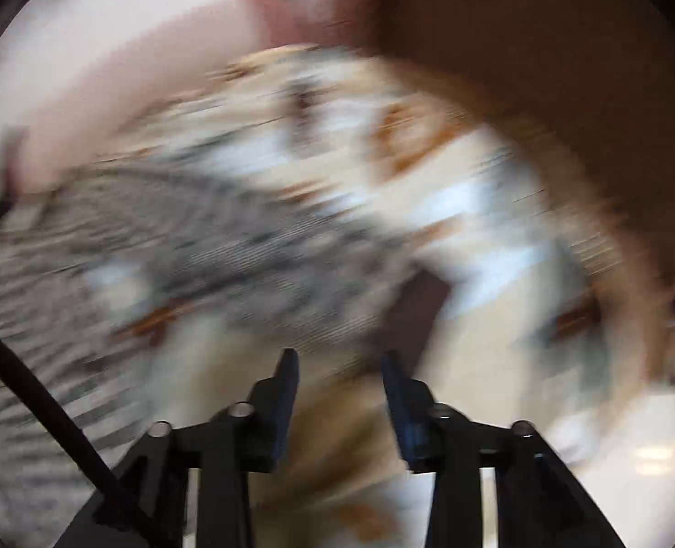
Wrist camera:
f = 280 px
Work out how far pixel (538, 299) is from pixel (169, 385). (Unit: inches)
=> The distance of pixel (538, 299) from pixel (169, 385) is about 11.5 inches.
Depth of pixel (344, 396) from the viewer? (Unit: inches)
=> Pixel (344, 396) has a depth from the camera of 6.4 inches.
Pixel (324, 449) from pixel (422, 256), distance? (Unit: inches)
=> Pixel (422, 256) lies at a distance from pixel (324, 449) of about 6.0 inches.
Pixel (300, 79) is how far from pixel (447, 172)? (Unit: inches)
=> The distance separating pixel (447, 172) and pixel (300, 79) is roughly 10.8 inches.
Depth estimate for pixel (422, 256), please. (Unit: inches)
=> The z-distance from the camera to pixel (422, 256) is 8.1 inches.
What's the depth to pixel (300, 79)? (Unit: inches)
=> In this image, the depth of pixel (300, 79) is roughly 13.7 inches.
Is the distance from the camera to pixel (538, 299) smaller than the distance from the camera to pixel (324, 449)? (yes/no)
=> no
